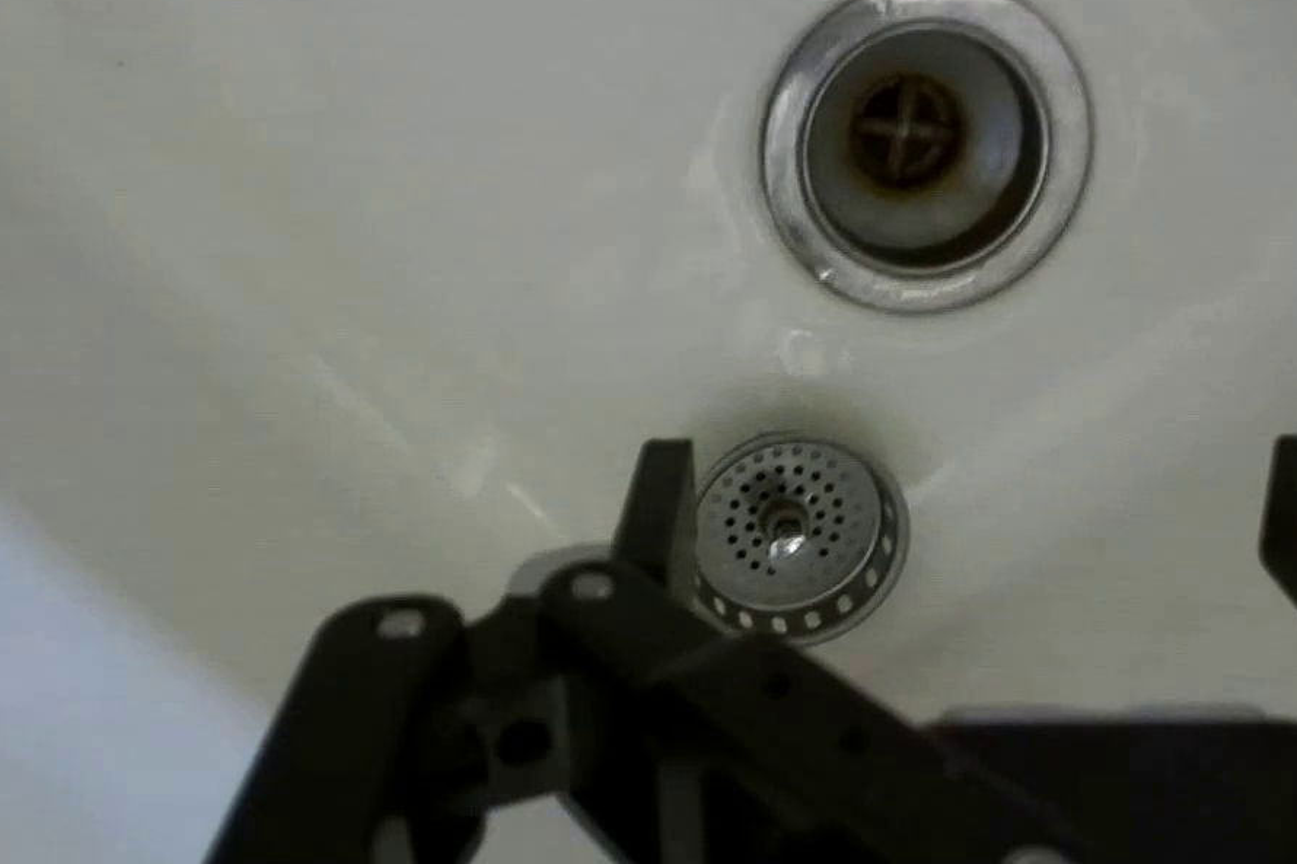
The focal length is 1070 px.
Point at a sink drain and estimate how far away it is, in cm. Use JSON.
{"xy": [926, 152], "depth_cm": 36.6}
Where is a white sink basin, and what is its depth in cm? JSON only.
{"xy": [316, 254], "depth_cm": 35.9}
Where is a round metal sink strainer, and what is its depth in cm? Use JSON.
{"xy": [802, 519], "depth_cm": 39.4}
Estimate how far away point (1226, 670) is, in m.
0.414
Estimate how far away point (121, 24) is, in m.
0.329
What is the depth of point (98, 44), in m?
0.329
